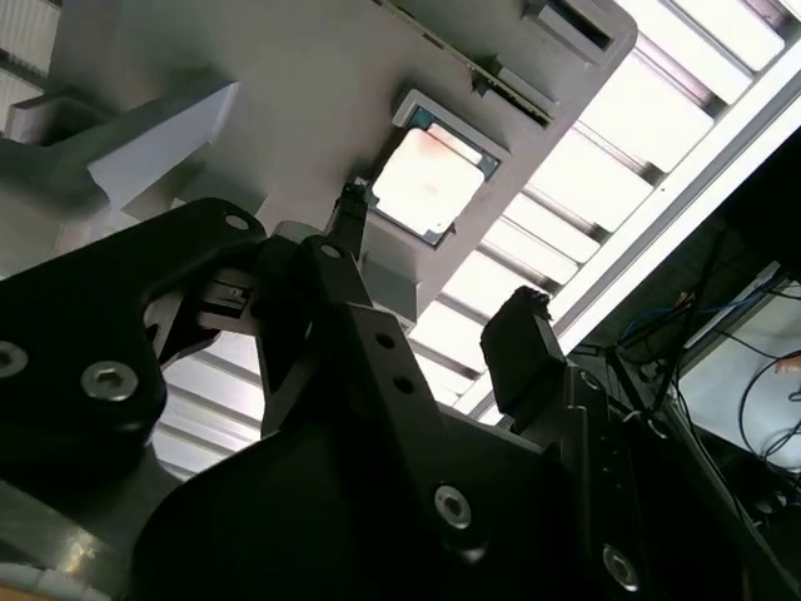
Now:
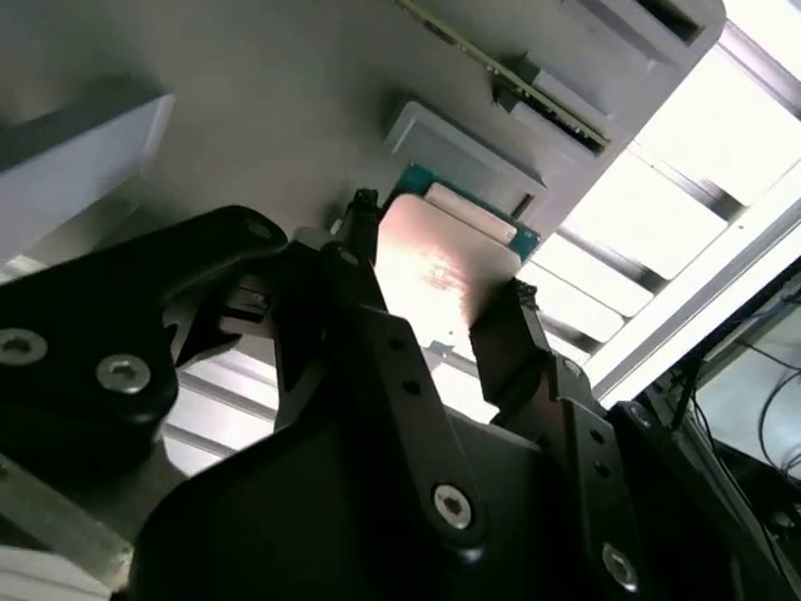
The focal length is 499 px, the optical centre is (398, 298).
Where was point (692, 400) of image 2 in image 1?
[675, 386]
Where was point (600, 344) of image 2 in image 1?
[560, 287]
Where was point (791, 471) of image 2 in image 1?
[770, 458]
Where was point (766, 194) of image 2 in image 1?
[680, 164]
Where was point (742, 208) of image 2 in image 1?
[663, 175]
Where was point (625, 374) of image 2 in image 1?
[579, 314]
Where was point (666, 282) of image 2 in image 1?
[610, 234]
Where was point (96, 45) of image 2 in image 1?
[185, 46]
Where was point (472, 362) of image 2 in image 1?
[459, 301]
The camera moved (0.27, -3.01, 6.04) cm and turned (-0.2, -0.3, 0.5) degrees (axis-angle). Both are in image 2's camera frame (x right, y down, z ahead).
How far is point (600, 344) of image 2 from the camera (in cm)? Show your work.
Same point in image 1: (560, 287)
Lens distortion: small
With the camera's turn undone = (560, 287) rotated by (0.2, 0.3, -0.5) degrees = (563, 284)
Parallax in y = 284 - 344 = -60 px
Pixels from centre = 284 - 298 = -14 px
Depth = (focal length × move down - pixels from centre × move ahead) / parallax = (499 × (-3.01) - (-14) × 6.04) / (-60) = (-1501.99 - (-84.56)) / (-60) = -1417.43 / (-60) = 23.6 cm
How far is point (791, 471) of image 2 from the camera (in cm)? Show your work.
Same point in image 1: (770, 458)
Lens distortion: small
With the camera's turn undone = (770, 458) rotated by (0.2, 0.3, -0.5) degrees = (775, 453)
Parallax in y = 453 - 471 = -18 px
Pixels from centre = 453 - 298 = 155 px
Depth = (focal length × move down - pixels from centre × move ahead) / parallax = (499 × (-3.01) - 155 × 6.04) / (-18) = (-1501.99 - 936.2) / (-18) = -2438.19 / (-18) = 135.5 cm
